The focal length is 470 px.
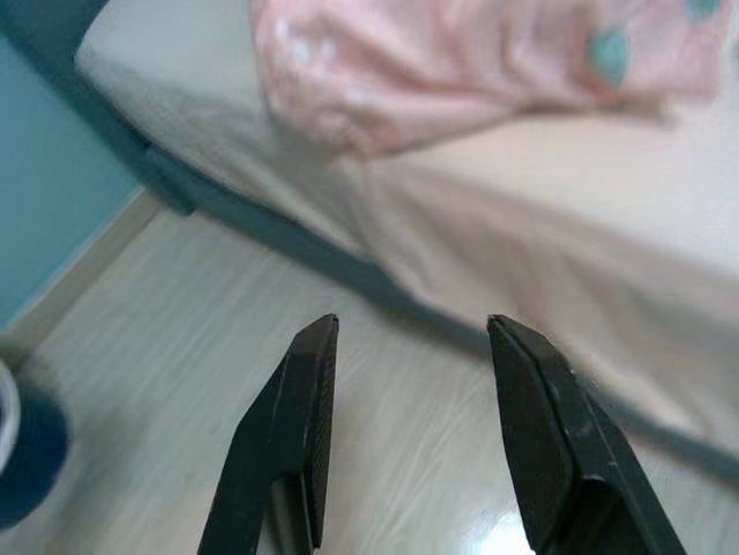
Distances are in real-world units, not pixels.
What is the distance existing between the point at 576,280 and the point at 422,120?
6.77 inches

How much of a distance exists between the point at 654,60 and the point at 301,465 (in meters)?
0.36

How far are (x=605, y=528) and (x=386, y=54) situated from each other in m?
0.33

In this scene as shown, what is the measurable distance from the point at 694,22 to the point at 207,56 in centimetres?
44.0

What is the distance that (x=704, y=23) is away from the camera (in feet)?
0.95

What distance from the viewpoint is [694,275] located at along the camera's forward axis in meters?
0.32

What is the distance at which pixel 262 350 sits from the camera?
78.3 cm

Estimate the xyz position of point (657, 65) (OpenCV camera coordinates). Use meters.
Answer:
(0.191, -0.139, 0.312)

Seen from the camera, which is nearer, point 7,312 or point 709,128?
point 709,128

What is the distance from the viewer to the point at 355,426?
2.288 feet

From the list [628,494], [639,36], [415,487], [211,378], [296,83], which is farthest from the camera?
[211,378]

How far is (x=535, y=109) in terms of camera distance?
353 millimetres

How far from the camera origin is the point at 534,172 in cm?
36.2

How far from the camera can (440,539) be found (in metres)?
0.61

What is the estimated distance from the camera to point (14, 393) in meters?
0.69

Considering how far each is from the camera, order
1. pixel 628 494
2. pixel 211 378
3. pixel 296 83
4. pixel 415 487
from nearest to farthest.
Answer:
1. pixel 628 494
2. pixel 296 83
3. pixel 415 487
4. pixel 211 378

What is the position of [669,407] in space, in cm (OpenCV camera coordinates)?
(26.1, 11.7, 41.0)

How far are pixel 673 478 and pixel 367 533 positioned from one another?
1.345 feet

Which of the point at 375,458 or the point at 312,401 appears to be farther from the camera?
the point at 375,458

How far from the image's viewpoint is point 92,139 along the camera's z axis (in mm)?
782

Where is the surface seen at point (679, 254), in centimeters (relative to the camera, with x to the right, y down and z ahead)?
(21.3, -1.3, 32.3)

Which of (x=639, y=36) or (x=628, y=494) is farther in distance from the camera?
(x=639, y=36)

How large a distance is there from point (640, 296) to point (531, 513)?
1.032ft
